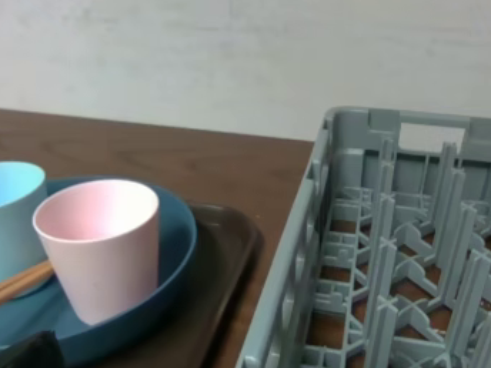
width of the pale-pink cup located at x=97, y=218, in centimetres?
6.9 cm.

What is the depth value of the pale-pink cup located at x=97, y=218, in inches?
12.8 in.

